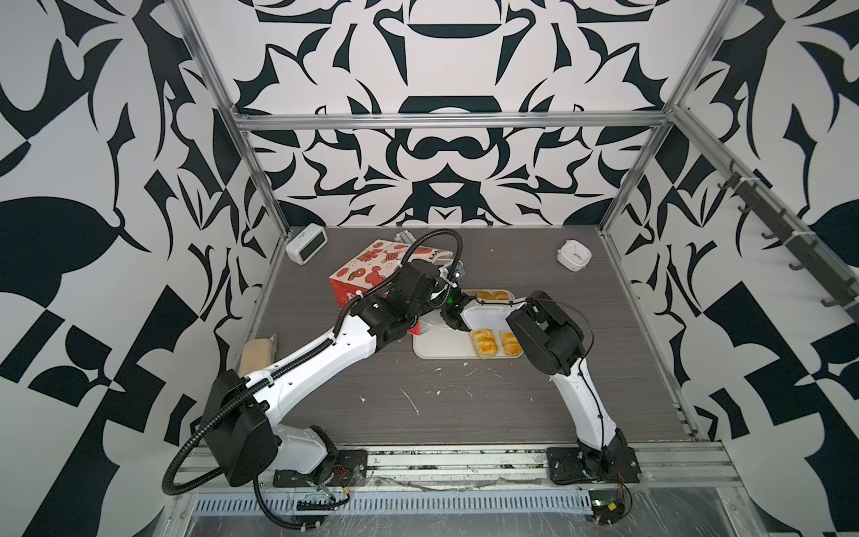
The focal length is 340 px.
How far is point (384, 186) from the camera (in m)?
1.144
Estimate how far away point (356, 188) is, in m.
1.151
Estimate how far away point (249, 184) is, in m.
1.062
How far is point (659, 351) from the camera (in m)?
0.982
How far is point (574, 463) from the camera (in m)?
0.748
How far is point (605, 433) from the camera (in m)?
0.640
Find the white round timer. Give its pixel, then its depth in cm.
(574, 255), 111.0 cm
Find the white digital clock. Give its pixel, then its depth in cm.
(307, 242), 108.9 cm
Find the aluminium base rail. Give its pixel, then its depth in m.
(474, 479), 0.741 m
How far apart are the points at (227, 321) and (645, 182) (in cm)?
130.6
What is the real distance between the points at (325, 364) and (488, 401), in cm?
51.9
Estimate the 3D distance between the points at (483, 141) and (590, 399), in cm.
74.5
